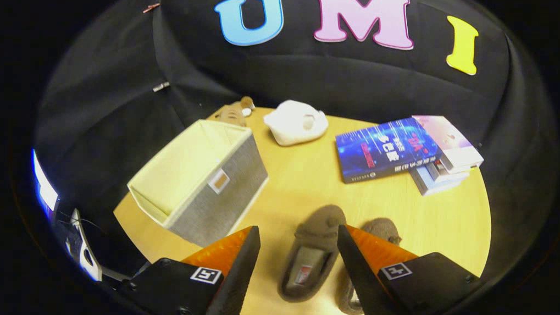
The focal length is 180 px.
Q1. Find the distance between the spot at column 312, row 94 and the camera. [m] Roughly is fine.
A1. The spot at column 312, row 94 lies at roughly 0.69 m from the camera.

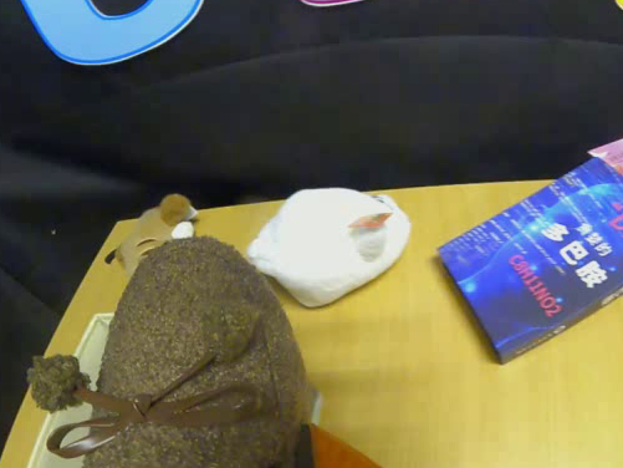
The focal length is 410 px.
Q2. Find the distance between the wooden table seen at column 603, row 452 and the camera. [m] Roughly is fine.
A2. The wooden table seen at column 603, row 452 lies at roughly 0.27 m from the camera.

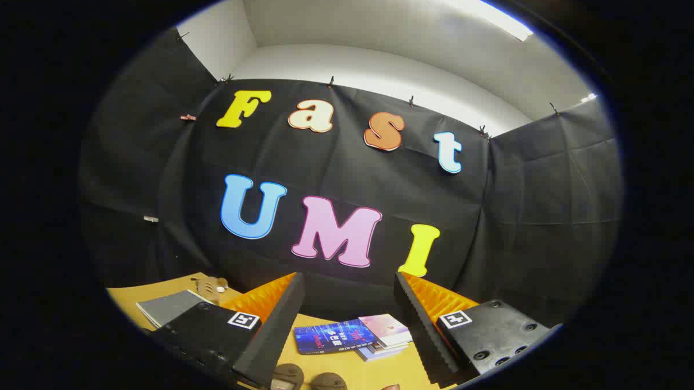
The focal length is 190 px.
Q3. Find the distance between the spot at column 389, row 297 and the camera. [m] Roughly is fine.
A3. The spot at column 389, row 297 lies at roughly 0.77 m from the camera.

